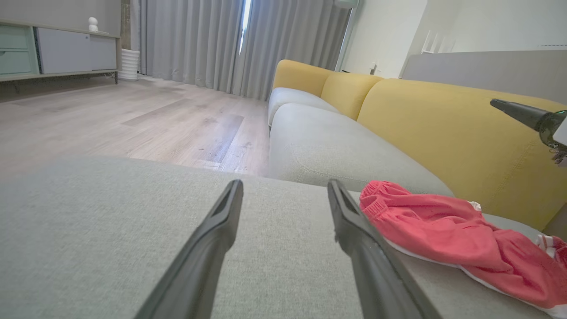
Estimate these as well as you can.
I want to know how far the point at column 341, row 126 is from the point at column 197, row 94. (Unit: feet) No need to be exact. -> 8
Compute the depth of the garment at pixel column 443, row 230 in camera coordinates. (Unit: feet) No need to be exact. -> 1
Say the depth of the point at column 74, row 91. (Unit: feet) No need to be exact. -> 6
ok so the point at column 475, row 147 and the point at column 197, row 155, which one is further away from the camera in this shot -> point at column 197, row 155
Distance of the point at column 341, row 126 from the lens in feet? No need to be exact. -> 3
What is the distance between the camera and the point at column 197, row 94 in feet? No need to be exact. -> 9
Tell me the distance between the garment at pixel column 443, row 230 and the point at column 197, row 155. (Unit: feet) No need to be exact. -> 4
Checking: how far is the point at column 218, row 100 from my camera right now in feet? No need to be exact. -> 9
